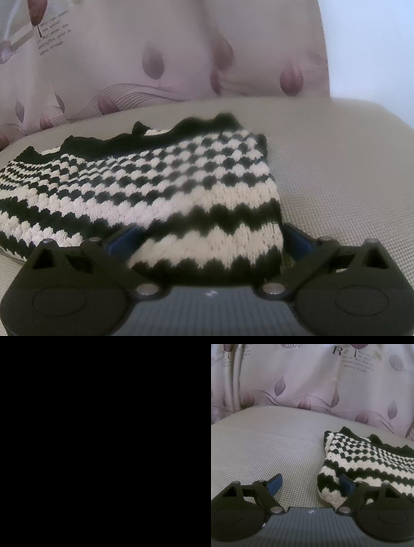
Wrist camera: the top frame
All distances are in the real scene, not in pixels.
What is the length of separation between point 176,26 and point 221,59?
119 millimetres

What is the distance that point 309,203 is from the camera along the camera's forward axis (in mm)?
188

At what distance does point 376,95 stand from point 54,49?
2.585 ft

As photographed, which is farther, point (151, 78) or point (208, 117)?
point (151, 78)

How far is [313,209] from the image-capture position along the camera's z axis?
18.1cm

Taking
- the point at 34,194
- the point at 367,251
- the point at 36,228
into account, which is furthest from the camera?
the point at 34,194

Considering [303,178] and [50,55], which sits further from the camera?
[50,55]

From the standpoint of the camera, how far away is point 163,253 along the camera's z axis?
4.54 inches

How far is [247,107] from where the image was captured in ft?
1.30

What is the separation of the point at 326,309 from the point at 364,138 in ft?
1.09

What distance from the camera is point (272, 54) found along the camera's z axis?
0.38 metres

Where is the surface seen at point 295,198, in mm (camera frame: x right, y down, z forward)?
(87, 29, 197)

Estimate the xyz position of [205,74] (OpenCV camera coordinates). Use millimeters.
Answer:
(-4, -202, 435)

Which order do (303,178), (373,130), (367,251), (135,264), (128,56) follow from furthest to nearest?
1. (128,56)
2. (373,130)
3. (303,178)
4. (135,264)
5. (367,251)

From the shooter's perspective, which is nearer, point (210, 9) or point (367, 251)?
point (367, 251)

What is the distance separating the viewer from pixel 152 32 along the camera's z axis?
383 millimetres

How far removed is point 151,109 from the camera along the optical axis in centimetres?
46.2

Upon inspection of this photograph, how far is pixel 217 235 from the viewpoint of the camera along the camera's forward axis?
4.76 inches

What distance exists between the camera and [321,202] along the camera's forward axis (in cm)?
18.7

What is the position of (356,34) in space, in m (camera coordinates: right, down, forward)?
(0.330, -0.305, 0.326)

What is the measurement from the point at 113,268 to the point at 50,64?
55.6cm

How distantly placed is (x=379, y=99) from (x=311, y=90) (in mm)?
207

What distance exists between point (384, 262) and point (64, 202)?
0.22 meters
